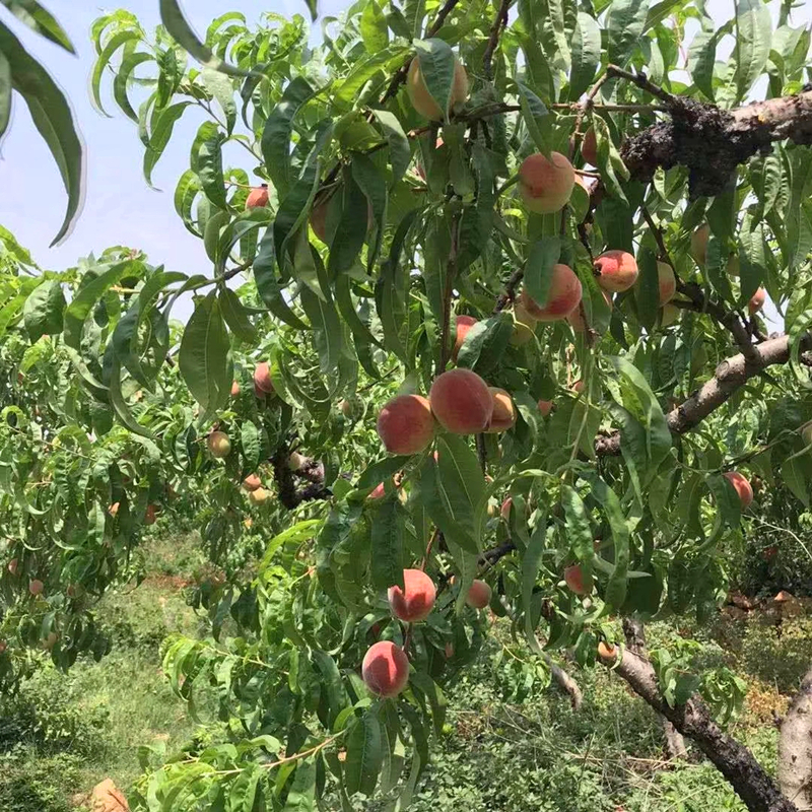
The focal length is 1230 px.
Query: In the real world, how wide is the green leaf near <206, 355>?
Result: 0.05 metres
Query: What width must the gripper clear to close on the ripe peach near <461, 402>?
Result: 0.06 metres
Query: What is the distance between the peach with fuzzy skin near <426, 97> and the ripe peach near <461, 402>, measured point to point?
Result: 0.31 metres
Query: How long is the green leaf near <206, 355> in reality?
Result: 0.12 metres
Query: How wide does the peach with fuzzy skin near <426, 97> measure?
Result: 0.06 metres
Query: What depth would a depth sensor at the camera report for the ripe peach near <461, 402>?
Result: 1.26 metres
